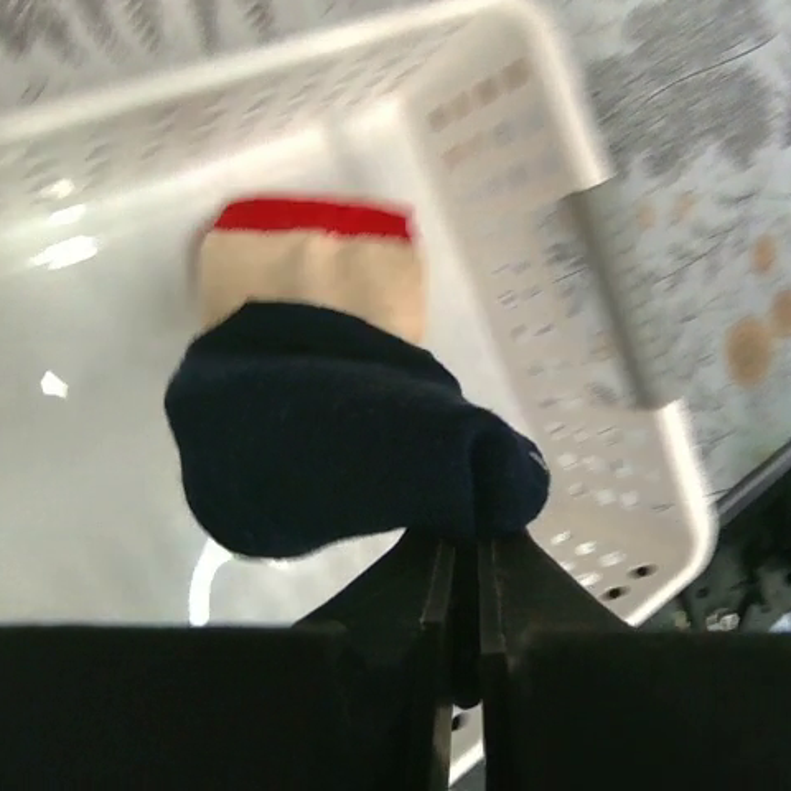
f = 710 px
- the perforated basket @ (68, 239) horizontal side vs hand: left
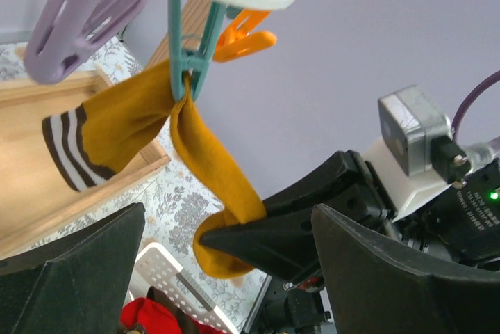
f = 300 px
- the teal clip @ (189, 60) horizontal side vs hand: left
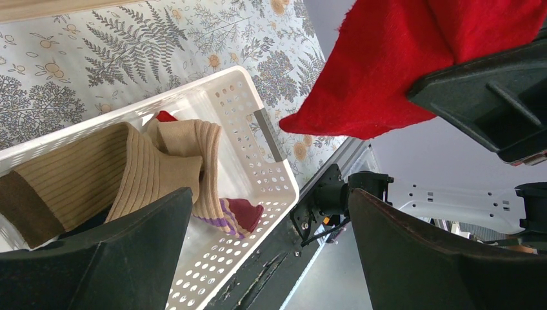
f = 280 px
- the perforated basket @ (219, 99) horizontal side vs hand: left
